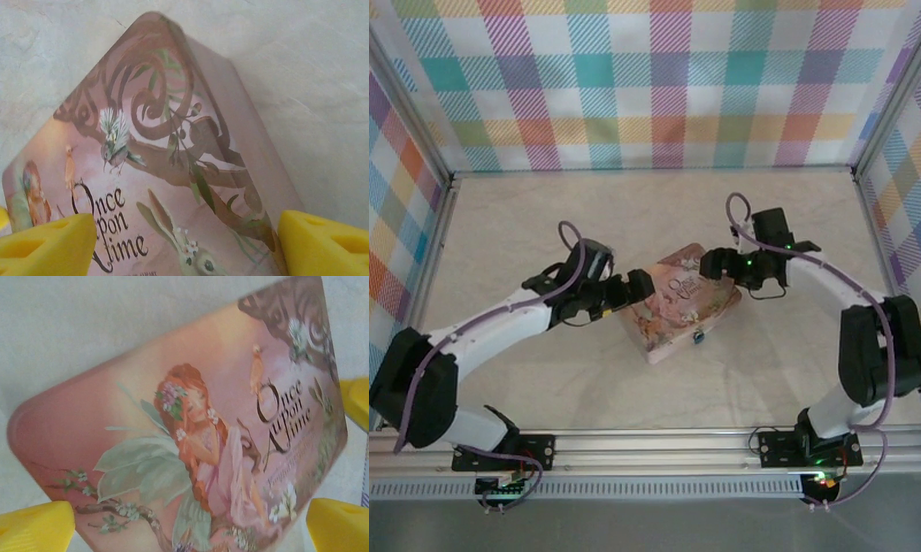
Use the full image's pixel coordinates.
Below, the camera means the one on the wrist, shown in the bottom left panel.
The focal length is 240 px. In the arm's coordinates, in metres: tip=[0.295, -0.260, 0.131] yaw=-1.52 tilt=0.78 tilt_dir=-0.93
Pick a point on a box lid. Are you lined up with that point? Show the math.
Box lid: pixel (197, 432)
Spot straight below the gripper: (156, 494)
Error right in the image: about 0.025 m
Error up in the image: about 0.027 m
Image right, in the arm's axes = (cos(yaw), sin(yaw)) = (cos(-1.52), sin(-1.52)) = (0.051, -0.999)
Image up, in the arm's axes = (-sin(yaw), cos(yaw)) = (0.999, 0.051)
Move = error right * image right + error up * image up = 0.025 * (0.051, -0.999) + 0.027 * (0.999, 0.051) = (0.028, -0.024) m
Target = tip + move = (0.295, -0.260) + (0.028, -0.024) = (0.323, -0.284) m
Distance to move = sqrt(0.028^2 + (-0.024)^2) = 0.037 m
Lined up (within 0.02 m)? 0.037 >= 0.02, so no
